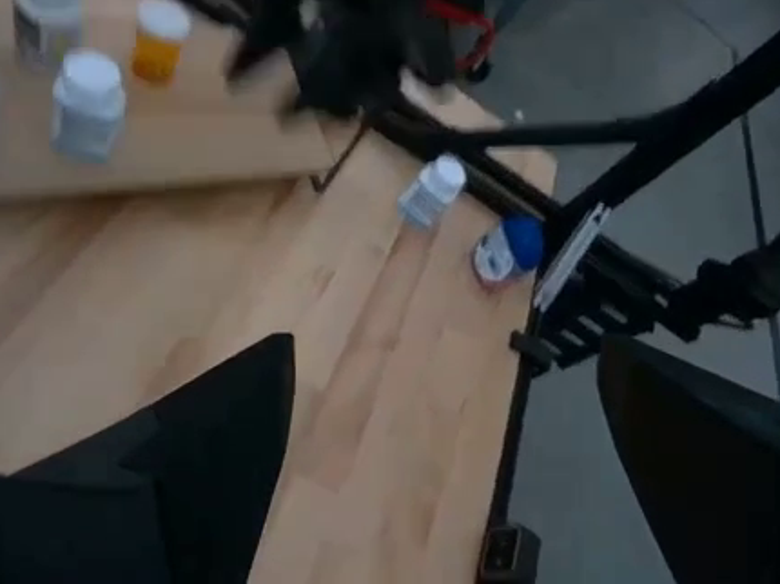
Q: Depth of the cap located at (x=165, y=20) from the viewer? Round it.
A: 21 in
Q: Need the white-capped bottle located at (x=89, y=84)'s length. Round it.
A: 4 in
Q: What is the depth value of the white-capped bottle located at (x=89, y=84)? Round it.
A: 17 in
